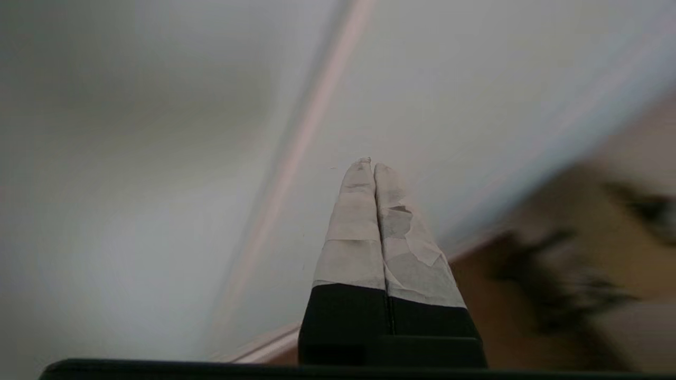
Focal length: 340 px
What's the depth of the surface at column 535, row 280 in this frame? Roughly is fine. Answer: Around 156 cm.
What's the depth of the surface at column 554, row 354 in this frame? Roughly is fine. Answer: Around 132 cm.
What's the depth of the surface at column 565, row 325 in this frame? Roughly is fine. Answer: Around 142 cm.
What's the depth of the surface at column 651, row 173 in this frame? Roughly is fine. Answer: Around 123 cm.
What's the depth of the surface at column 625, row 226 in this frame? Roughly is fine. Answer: Around 109 cm.
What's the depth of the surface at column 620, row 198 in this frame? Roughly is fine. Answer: Around 115 cm.
